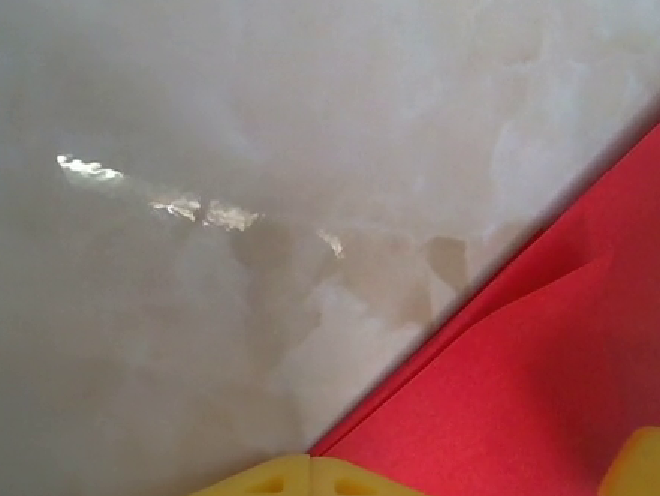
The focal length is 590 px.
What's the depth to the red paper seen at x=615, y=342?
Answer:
0.135 m from the camera.
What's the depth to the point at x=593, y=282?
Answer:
0.127 m from the camera.
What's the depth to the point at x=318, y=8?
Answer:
0.083 m from the camera.
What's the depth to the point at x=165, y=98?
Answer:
0.074 m from the camera.
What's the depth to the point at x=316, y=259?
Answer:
0.091 m from the camera.
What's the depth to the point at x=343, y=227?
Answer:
0.093 m from the camera.
